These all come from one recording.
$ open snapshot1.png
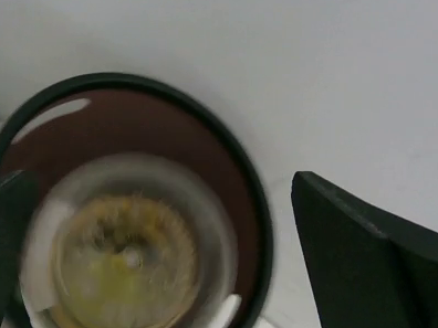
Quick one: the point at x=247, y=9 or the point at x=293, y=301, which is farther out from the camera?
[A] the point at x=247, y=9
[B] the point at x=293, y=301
[B]
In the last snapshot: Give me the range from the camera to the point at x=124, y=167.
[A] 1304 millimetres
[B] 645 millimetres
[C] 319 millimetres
[C]
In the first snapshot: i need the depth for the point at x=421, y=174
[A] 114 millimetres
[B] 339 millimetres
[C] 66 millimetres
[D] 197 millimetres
[B]
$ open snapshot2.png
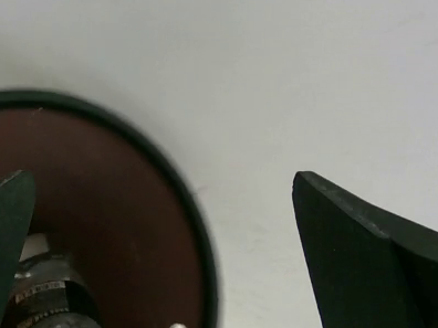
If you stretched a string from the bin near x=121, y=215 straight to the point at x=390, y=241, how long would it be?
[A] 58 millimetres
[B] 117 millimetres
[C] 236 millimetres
[C]
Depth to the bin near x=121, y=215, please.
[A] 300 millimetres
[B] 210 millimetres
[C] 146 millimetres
[A]
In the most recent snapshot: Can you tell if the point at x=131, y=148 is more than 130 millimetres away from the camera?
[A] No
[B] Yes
[B]
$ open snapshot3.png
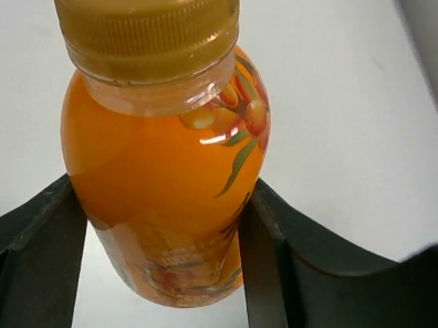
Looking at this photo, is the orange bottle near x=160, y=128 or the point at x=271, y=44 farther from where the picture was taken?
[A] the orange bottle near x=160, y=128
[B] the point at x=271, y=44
[B]
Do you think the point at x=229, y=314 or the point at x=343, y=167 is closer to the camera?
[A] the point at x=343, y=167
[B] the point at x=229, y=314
[B]
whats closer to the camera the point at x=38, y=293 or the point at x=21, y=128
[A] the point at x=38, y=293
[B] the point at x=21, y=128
[A]
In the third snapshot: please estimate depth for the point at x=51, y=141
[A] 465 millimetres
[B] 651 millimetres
[A]
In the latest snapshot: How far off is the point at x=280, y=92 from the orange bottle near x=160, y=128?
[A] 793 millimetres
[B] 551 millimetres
[B]
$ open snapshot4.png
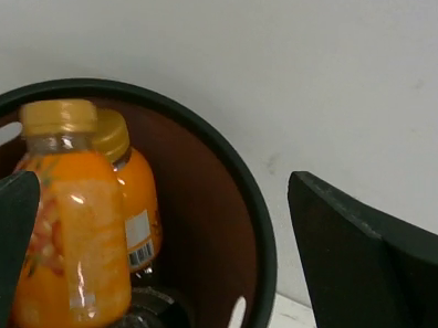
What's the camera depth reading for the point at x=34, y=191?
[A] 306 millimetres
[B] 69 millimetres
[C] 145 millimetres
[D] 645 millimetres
[C]
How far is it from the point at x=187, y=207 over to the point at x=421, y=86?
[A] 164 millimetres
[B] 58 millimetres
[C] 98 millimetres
[A]
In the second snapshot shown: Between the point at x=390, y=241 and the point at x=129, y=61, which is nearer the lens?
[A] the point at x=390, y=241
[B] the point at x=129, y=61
[A]
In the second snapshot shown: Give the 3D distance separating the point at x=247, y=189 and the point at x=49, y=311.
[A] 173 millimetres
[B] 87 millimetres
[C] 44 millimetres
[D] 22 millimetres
[A]
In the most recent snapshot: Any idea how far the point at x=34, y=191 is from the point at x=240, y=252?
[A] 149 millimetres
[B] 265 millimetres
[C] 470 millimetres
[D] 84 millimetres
[A]
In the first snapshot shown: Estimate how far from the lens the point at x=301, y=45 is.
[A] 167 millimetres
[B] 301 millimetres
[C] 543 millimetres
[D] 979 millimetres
[B]
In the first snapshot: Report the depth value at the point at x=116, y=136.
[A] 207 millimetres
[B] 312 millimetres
[B]
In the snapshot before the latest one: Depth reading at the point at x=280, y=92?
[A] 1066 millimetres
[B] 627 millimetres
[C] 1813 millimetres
[B]
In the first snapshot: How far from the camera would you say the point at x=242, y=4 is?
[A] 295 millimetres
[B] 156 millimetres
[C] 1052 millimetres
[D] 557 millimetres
[A]
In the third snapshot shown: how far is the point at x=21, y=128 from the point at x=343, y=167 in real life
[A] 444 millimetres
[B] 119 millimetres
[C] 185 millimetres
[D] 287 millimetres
[A]
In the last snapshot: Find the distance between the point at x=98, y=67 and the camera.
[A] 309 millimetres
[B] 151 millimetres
[A]
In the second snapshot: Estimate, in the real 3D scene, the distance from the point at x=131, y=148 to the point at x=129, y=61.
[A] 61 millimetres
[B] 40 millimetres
[A]
